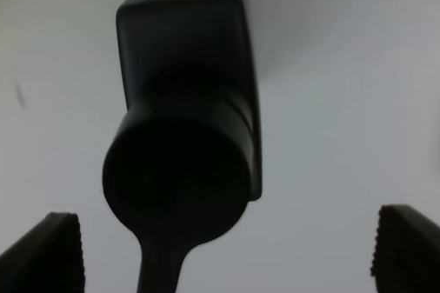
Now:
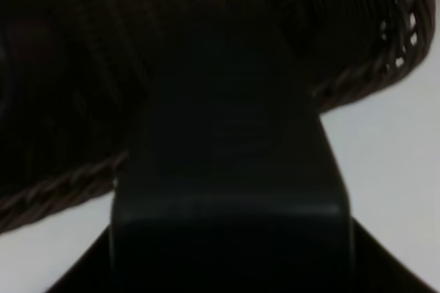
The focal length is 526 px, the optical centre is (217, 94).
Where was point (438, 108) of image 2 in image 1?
out of view
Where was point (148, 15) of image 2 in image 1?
out of view
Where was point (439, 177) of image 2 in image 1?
out of view
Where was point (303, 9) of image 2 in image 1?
out of view
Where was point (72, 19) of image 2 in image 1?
out of view
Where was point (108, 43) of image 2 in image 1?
out of view
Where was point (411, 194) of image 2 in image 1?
out of view
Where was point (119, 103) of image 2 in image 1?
out of view
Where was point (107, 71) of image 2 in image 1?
out of view
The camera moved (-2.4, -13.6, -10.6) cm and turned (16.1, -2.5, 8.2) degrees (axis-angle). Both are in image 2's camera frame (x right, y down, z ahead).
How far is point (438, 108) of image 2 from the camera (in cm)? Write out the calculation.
Match in image 1: out of view, so can't triangulate
Estimated depth ≈ 32.1 cm
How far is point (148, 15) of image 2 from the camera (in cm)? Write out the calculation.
Match in image 1: out of view, so can't triangulate
Estimated depth ≈ 32.0 cm
